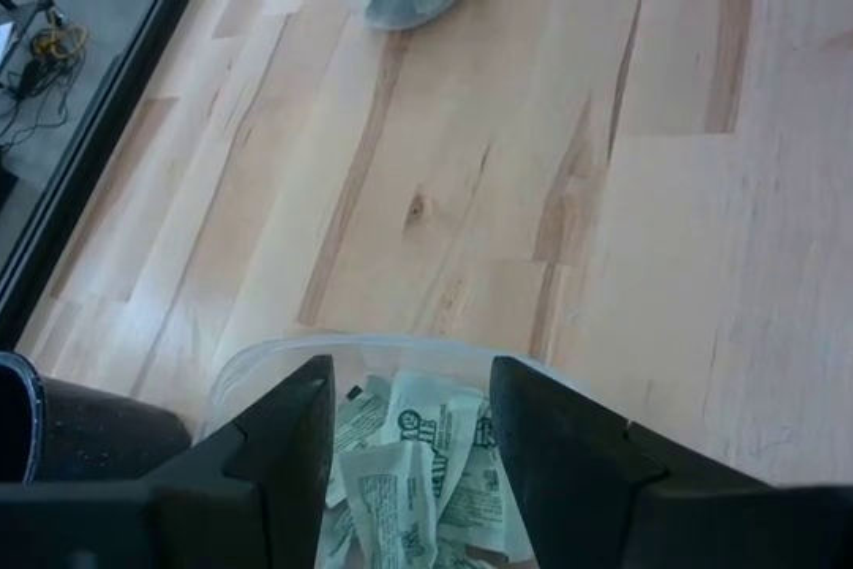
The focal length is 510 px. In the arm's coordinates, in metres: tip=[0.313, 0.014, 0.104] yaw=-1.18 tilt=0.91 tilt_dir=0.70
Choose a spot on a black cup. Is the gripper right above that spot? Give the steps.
Black cup: at (10, 425)
Where the gripper would land: (497, 462)
Offset right in the image: about -0.211 m
Offset up in the image: about 0.022 m
Image right, in the arm's axes = (cos(yaw), sin(yaw)) = (cos(-1.18), sin(-1.18)) = (0.381, -0.925)
Image up, in the arm's axes = (-sin(yaw), cos(yaw)) = (0.925, 0.381)
Move = offset right * image right + offset up * image up = -0.211 * (0.381, -0.925) + 0.022 * (0.925, 0.381) = (-0.060, 0.204) m
Goal = tip + move = (0.313, 0.014) + (-0.060, 0.204) = (0.253, 0.218) m
Length of the move = sqrt((-0.060)^2 + 0.204^2) = 0.213 m
Lined up (within 0.02 m)? 0.213 >= 0.02, so no
